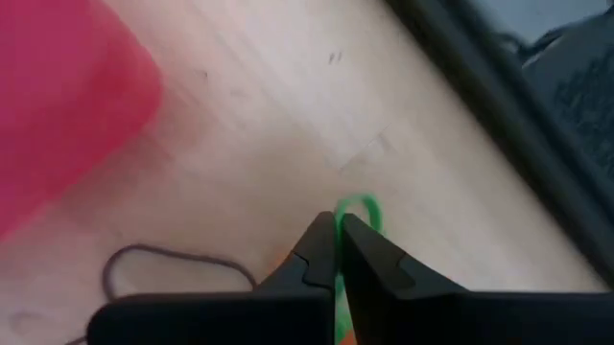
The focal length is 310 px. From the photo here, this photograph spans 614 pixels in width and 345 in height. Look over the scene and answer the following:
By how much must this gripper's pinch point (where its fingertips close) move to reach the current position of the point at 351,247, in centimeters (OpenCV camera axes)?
(0.1, 0.1, -2.6)

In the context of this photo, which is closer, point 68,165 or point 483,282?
point 68,165

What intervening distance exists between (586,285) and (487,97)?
11.0cm

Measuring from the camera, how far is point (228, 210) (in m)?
0.132

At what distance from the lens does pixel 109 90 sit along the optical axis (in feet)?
0.407

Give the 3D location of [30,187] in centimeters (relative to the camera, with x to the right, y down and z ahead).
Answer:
(-11.1, 0.5, 12.3)

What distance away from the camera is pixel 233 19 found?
0.418 feet

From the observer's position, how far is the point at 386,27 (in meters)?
0.133

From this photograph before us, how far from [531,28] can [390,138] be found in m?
0.078

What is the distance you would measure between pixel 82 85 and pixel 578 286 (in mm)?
241

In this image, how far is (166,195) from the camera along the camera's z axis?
12.9cm

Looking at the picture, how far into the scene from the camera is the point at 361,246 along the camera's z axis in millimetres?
80

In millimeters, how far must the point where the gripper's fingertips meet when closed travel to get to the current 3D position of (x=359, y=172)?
35

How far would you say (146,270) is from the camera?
0.130 metres

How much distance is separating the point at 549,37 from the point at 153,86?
0.171m

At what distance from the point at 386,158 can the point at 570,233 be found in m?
0.096

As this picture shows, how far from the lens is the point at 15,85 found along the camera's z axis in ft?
0.395

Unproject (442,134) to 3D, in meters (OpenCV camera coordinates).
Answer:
(0.060, -0.018, 0.139)

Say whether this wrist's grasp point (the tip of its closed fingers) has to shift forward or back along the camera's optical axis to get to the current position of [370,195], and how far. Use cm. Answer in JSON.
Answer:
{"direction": "forward", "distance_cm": 2.8}

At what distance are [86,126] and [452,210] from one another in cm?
16.0

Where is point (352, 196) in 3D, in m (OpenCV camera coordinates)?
(0.019, 0.010, 0.137)

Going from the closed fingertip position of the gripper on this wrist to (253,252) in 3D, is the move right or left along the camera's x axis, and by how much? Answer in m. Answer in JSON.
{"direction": "left", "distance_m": 0.034}

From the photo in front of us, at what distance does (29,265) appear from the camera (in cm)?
12.5
